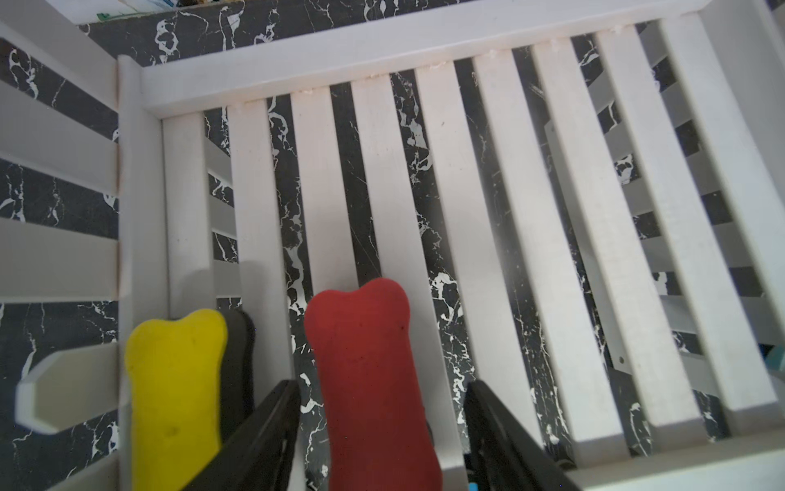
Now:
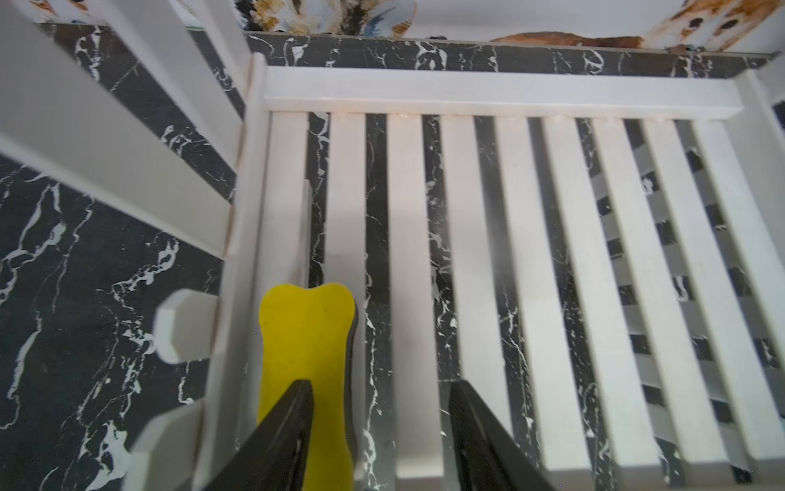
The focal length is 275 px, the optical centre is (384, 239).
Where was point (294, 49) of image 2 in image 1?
[230, 19]
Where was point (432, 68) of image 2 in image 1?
[381, 11]
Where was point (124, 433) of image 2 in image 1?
hidden
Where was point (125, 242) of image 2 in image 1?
hidden
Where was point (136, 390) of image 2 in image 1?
hidden
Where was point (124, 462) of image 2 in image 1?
hidden
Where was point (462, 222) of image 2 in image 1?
[379, 192]
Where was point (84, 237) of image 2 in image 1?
hidden
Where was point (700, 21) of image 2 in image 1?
out of view
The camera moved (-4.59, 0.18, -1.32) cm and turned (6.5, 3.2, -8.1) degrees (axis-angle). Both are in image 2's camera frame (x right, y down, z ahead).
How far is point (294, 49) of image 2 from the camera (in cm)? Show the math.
Same point in image 1: (230, 19)
Lens distortion: small, but non-square pixels can throw off triangulation
Estimated depth ≈ 32.9 cm
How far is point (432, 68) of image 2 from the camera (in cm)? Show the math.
Same point in image 1: (381, 11)
Lens distortion: small, but non-square pixels can throw off triangulation
Estimated depth ≈ 33.1 cm
